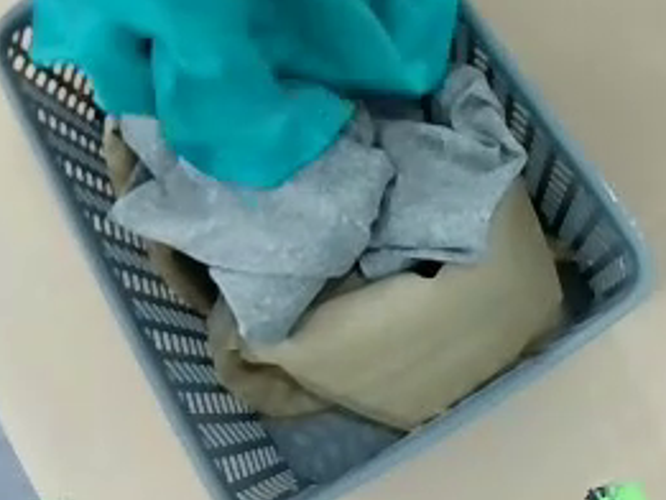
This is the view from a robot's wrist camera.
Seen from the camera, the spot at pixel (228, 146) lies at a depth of 35.8 centimeters.
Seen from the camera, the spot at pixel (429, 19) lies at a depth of 38.0 centimeters.
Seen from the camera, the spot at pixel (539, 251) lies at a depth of 45.0 centimeters.
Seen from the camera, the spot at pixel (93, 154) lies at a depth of 51.6 centimeters.
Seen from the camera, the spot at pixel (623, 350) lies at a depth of 50.7 centimeters.
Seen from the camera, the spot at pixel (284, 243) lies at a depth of 39.7 centimeters.
